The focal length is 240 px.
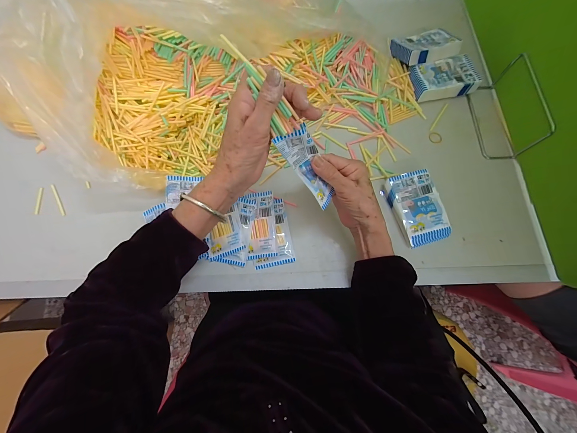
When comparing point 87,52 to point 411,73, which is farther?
point 411,73

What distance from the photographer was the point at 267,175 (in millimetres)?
418

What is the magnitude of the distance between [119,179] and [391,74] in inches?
19.52

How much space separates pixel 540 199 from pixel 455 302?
564mm

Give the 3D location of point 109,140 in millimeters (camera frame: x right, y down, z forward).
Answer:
(-291, -124, 395)

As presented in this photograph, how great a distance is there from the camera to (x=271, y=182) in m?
0.416

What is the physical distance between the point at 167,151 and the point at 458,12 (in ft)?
2.090

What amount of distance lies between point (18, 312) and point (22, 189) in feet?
0.670

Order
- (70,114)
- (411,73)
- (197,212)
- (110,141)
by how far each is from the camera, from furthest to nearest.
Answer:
(411,73)
(110,141)
(70,114)
(197,212)

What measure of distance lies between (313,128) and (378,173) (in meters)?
0.139

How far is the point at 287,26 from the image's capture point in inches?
15.28

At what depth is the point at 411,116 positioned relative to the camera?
0.432 meters

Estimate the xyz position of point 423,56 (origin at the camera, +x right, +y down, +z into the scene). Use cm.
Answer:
(24.1, -28.4, 43.2)

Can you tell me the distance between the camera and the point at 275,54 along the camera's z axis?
0.406 metres

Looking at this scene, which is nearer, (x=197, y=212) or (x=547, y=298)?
(x=197, y=212)

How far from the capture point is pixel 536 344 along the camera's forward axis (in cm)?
77.6

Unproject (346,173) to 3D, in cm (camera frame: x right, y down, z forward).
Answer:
(7.5, -5.6, 31.5)

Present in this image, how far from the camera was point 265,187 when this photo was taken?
41.5 centimetres

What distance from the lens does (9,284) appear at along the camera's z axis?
1.239 ft

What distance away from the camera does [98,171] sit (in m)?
0.327

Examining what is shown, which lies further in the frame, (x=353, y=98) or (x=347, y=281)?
(x=353, y=98)

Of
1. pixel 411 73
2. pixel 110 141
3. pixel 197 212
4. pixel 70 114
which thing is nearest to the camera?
pixel 197 212

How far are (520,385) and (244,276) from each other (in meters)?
0.981
